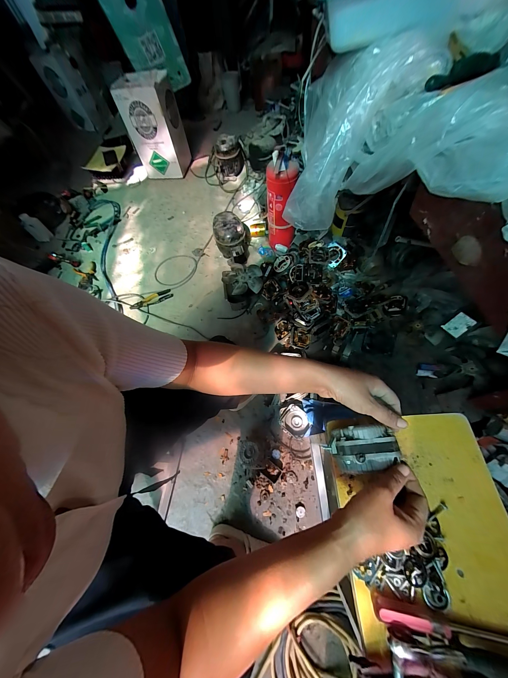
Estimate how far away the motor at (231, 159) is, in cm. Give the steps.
Endpoints: (227, 134), (231, 182)
Physical span ≈ 30.0 cm
Span in pixels = √((231 - 227)² + (182 - 134)²) = 48 px
Focal length ≈ 230 px
Depth = focal length × physical span / span in pixels = 230 × 30.0 / 48 = 143.8 cm
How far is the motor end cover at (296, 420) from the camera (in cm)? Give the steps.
Endpoints: (294, 404), (294, 437)
Physical span ≈ 10.9 cm
Span in pixels = 437 - 404 = 33 px
Depth = focal length × physical span / span in pixels = 230 × 10.9 / 33 = 76.0 cm
